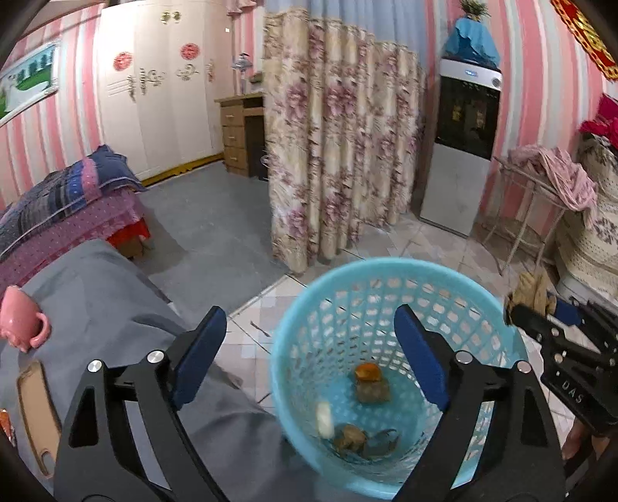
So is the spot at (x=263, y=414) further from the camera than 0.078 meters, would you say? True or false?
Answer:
True.
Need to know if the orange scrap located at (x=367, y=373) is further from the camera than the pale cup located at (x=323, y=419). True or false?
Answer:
True.
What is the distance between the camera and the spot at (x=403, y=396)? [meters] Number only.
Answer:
0.323
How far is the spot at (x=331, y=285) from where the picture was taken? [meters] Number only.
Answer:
0.251
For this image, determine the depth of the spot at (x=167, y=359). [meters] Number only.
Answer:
0.065
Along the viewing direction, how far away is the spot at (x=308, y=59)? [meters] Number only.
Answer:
0.517
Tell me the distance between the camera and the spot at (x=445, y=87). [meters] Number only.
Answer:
0.893
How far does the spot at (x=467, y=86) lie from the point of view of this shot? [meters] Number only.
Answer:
0.814
